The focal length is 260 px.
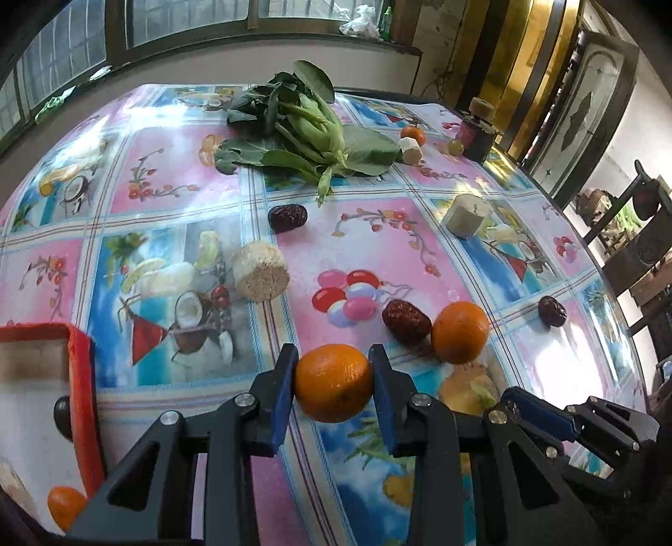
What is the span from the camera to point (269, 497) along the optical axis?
3.42 inches

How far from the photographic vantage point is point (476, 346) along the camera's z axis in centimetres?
11.5

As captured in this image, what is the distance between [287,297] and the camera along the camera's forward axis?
14.5 cm

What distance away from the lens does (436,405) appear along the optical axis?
7.1 cm

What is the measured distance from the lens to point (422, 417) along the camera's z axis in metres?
0.07

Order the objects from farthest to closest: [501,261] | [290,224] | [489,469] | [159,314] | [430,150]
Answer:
[430,150], [501,261], [290,224], [159,314], [489,469]

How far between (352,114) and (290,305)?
0.987ft

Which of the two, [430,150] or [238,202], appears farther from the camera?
[430,150]

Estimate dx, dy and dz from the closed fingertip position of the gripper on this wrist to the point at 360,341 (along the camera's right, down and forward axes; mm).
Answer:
(15, -4, 6)

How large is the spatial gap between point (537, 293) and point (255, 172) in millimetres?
272

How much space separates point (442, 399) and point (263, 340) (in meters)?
0.10

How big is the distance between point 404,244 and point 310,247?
0.223ft

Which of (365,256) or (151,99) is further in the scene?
(151,99)

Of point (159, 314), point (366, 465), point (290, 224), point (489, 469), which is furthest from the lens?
point (290, 224)

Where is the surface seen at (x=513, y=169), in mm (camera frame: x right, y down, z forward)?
(275, -175, 297)

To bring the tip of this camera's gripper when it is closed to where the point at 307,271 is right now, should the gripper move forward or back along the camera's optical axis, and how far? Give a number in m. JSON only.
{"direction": "forward", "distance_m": 0.026}

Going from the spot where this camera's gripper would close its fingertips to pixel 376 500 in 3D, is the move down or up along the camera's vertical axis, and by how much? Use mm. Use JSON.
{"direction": "down", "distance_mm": 70}

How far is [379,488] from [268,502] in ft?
0.18

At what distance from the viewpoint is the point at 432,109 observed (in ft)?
1.26

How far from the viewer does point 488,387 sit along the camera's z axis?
0.423 ft

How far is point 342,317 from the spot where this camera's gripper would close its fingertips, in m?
0.02

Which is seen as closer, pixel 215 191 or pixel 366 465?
pixel 366 465

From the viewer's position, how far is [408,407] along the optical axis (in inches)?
2.84

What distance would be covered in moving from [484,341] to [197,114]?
34.6 centimetres

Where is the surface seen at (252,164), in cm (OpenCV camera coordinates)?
(-7.5, -11.1, 21.5)

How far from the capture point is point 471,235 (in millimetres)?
191

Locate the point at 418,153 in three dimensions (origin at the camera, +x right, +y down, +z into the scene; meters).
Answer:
(0.090, -0.136, 0.238)
